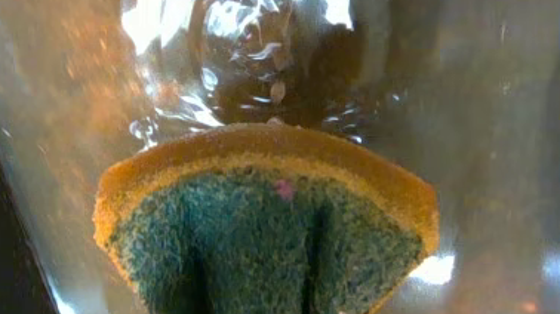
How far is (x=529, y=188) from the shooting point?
0.141 m

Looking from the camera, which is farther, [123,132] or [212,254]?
[123,132]

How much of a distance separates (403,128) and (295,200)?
0.243 ft

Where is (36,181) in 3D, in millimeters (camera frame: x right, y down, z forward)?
(-77, 8, 147)

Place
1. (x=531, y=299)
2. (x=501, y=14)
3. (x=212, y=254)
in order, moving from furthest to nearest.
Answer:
(x=531, y=299), (x=501, y=14), (x=212, y=254)

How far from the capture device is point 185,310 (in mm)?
73

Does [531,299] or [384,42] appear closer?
[384,42]

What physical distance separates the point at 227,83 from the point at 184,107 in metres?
0.014

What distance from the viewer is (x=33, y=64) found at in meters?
0.134

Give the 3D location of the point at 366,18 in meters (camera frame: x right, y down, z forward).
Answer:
(0.022, -0.035, 0.125)

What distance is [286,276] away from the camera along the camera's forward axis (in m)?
0.070

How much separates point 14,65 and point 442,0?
4.66 inches

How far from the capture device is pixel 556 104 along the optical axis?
5.19 inches

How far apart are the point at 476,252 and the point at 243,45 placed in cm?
9.4

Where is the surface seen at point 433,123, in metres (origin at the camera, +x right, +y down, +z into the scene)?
(0.042, -0.009, 0.135)

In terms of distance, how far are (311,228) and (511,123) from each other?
0.088 metres

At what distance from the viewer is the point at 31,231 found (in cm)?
15.3

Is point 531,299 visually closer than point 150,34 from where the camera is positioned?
No

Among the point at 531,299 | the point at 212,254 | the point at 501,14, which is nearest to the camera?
the point at 212,254

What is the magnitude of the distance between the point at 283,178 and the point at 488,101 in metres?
0.085

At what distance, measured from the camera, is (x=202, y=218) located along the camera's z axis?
7.1 centimetres

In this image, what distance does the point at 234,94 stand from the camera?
0.433 feet

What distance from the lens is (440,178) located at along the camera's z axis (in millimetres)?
141
